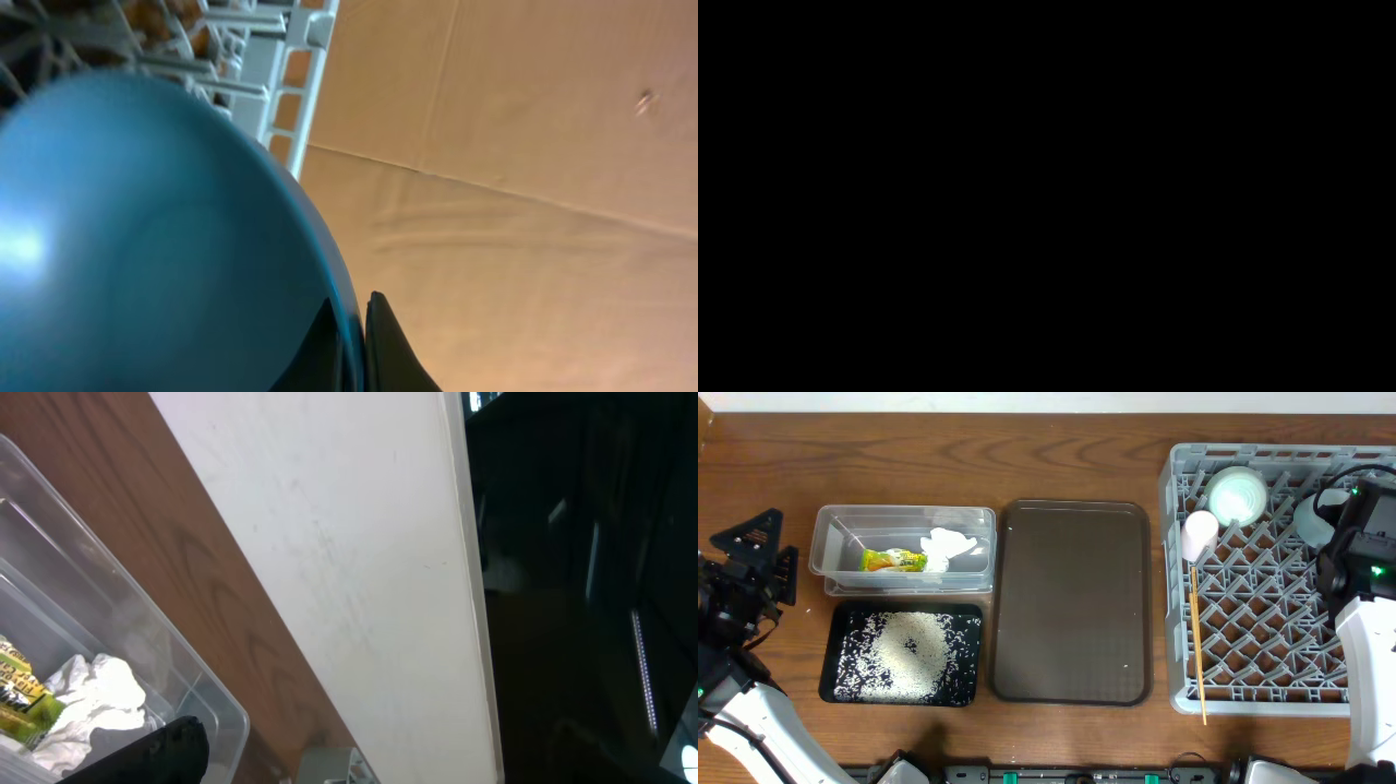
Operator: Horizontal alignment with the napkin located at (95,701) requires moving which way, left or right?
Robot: left
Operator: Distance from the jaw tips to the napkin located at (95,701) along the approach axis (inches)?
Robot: 7.2
